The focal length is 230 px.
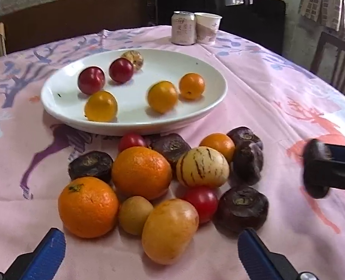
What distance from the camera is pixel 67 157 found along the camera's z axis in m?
0.226

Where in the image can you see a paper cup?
(207, 28)

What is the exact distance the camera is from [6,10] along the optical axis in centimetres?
89.8

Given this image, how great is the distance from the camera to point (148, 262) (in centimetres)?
14.2

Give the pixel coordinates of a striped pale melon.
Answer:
[202, 166]

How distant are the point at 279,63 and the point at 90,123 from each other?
0.476 meters

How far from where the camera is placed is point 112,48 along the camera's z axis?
0.539 meters

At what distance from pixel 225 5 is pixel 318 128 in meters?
1.264

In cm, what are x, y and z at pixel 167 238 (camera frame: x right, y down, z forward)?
(-0.2, 5.7, 12.5)

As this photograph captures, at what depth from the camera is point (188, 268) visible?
14.0 centimetres

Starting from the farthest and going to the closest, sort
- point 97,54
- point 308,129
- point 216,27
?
point 216,27 → point 97,54 → point 308,129

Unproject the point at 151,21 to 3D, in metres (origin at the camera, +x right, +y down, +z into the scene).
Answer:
(-0.107, -0.707, 1.242)

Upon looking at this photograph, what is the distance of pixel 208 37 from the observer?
0.590m

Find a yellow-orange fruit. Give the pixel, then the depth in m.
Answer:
[170, 231], 0.127 m

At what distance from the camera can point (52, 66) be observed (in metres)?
0.446

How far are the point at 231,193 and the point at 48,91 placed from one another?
268mm

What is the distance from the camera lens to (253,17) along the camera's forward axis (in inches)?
52.89

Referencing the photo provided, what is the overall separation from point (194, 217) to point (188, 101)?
0.199 meters

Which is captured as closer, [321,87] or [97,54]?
[97,54]

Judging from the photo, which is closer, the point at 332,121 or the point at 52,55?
the point at 332,121

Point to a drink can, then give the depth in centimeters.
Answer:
(183, 28), 55.9 centimeters

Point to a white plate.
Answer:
(203,109)
